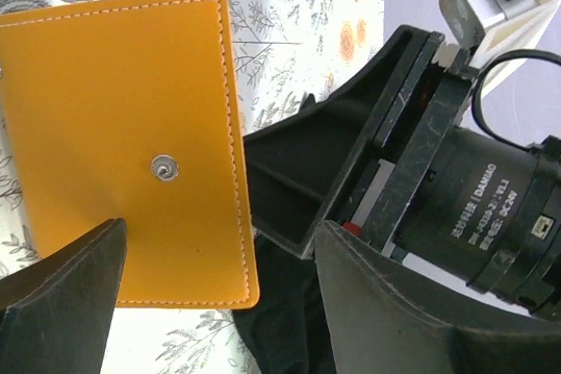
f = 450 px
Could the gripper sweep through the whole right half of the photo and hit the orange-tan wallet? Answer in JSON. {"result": "no"}
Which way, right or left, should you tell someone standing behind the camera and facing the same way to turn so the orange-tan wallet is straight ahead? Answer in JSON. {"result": "left"}
